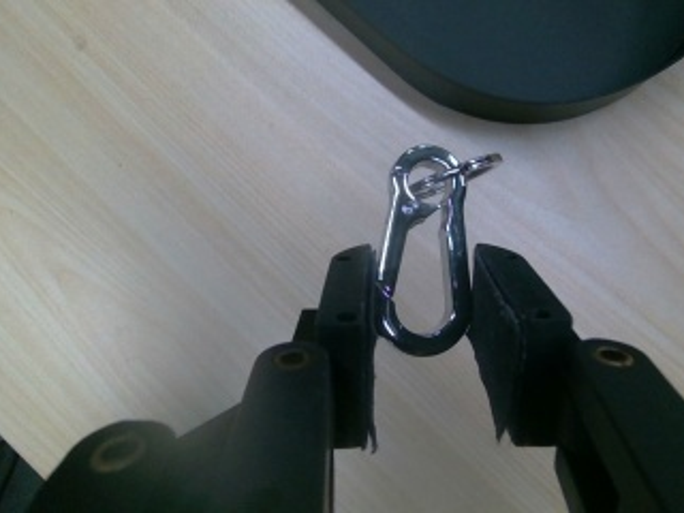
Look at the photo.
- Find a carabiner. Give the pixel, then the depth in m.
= (x=424, y=257), 0.19 m
